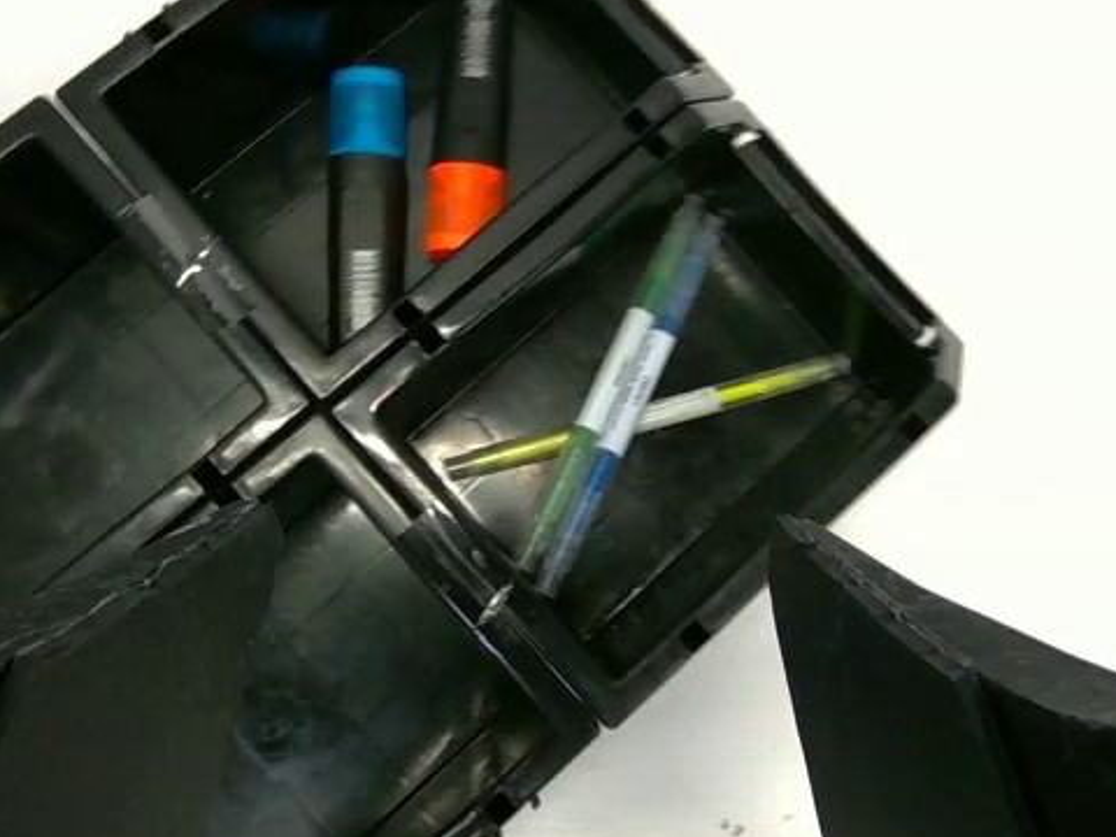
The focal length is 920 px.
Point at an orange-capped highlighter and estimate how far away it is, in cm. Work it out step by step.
Location: (468, 166)
Edge pixels: (437, 115), (506, 120)
Size in the image = √((506 − 437)² + (120 − 115)²) = 69 px
Physical size ≈ 2.5 cm
Depth = focal length × physical size / size in the image = 920 × 2.5 / 69 = 33.3 cm
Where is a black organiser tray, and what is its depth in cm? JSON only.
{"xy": [70, 361], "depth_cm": 32.3}
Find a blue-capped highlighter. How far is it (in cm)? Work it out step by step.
Location: (370, 96)
Edge pixels: (328, 206), (405, 206)
Size in the image = 405 − 328 = 77 px
Physical size ≈ 2.7 cm
Depth = focal length × physical size / size in the image = 920 × 2.7 / 77 = 32.3 cm
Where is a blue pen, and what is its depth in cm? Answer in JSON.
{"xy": [638, 380], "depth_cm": 32.0}
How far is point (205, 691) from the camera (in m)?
0.12
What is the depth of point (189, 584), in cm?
11.7
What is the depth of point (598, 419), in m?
0.32
